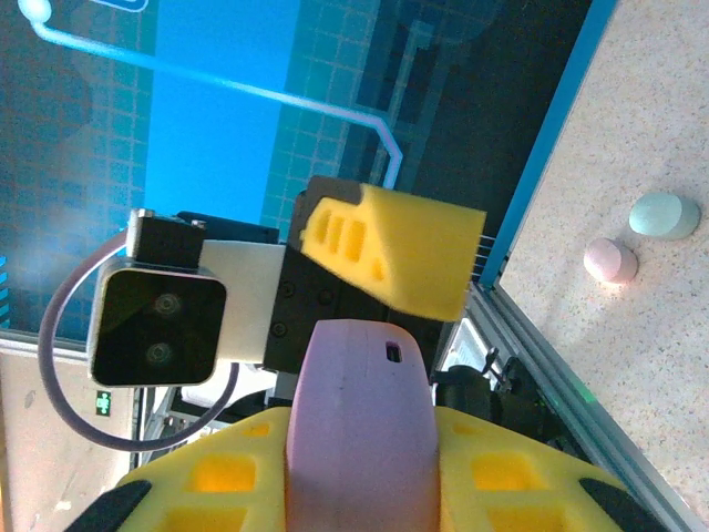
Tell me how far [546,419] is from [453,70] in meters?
0.51

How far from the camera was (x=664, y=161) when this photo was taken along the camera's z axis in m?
0.43

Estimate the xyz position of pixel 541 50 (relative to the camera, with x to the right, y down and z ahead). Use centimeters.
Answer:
(28.4, -33.8, 66.0)

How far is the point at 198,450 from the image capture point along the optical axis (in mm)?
72

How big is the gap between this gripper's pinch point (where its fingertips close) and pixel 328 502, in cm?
2.7

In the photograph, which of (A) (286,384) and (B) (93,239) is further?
(B) (93,239)

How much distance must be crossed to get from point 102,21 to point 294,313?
658 millimetres

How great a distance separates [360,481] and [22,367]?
3.92 metres

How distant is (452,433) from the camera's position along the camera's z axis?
0.08m

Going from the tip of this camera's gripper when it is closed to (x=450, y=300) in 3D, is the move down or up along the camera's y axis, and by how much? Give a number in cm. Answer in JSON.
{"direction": "up", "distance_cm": 2.8}

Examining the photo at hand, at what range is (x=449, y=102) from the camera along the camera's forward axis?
2.242 ft

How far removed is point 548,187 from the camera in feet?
2.07

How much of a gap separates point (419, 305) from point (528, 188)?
675 mm

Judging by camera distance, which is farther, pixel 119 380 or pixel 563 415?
pixel 563 415

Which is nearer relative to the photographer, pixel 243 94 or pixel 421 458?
pixel 421 458

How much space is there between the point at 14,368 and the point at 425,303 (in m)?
3.95

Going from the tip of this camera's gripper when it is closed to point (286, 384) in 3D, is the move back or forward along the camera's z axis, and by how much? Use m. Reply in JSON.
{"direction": "forward", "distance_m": 0.081}

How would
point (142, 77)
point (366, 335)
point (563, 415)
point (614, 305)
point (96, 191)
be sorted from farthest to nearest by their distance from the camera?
1. point (96, 191)
2. point (142, 77)
3. point (563, 415)
4. point (614, 305)
5. point (366, 335)

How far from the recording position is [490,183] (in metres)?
0.74

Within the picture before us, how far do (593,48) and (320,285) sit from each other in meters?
0.64

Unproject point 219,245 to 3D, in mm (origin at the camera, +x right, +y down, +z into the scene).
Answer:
(-55, -10, 174)

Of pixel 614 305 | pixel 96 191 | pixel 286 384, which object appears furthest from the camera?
pixel 96 191

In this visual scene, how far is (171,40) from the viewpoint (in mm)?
618

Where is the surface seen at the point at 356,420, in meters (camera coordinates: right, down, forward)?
(0.000, 0.026, 0.075)

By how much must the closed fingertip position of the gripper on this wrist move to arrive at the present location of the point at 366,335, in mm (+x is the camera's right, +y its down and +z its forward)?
(1, -20, 4)

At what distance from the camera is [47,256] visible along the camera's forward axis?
741 mm

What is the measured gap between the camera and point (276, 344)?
16.8 centimetres
